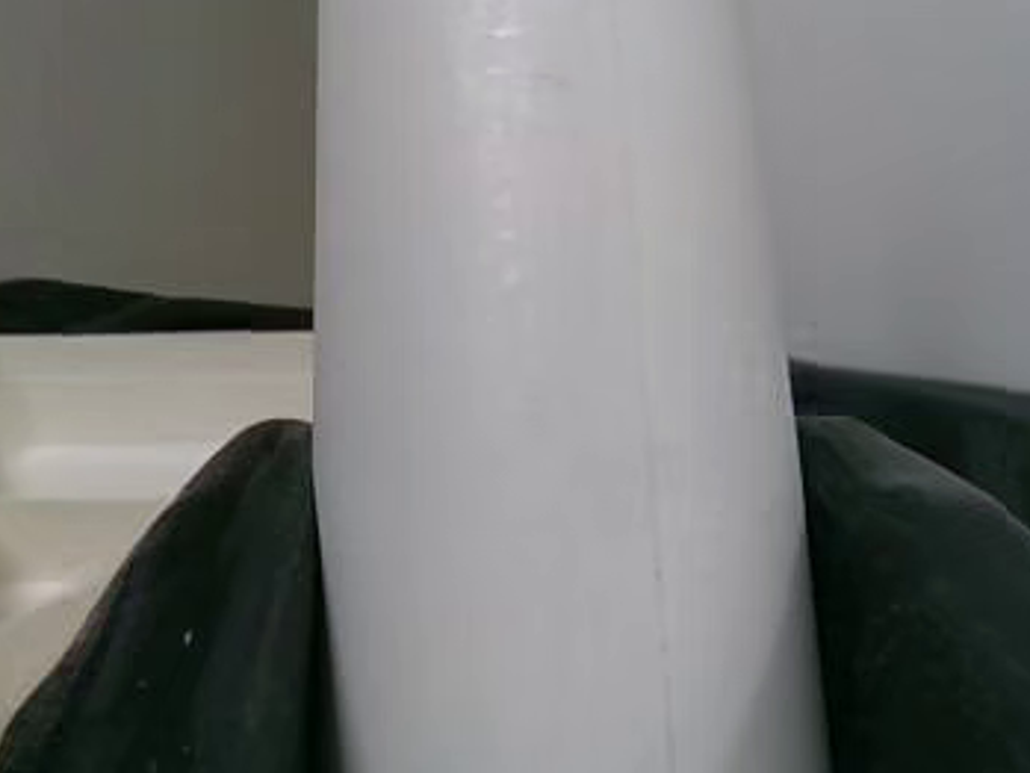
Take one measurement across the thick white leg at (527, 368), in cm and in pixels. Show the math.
Real span ≈ 3.0 cm
Edge pixels: (320, 368), (783, 368)
Span in pixels = 783 − 320 = 463 px
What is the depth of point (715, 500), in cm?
7.1
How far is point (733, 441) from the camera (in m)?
0.072
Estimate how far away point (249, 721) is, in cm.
6.1
